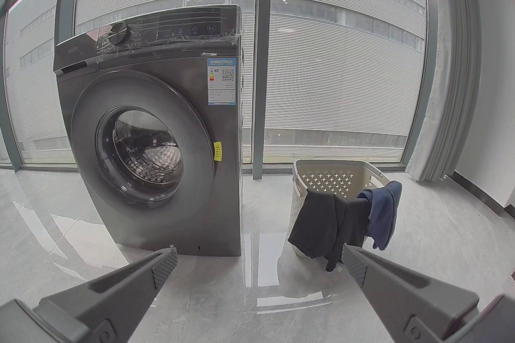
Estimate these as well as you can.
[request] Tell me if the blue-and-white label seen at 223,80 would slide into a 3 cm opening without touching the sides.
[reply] No
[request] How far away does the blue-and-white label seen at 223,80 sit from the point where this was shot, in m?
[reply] 0.38 m or so.
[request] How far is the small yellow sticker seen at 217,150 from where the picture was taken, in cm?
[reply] It's about 46 cm away.
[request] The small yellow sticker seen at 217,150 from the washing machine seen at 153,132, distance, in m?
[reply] They're about 0.21 m apart.
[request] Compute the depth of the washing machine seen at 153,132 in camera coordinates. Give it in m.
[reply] Approximately 0.48 m.
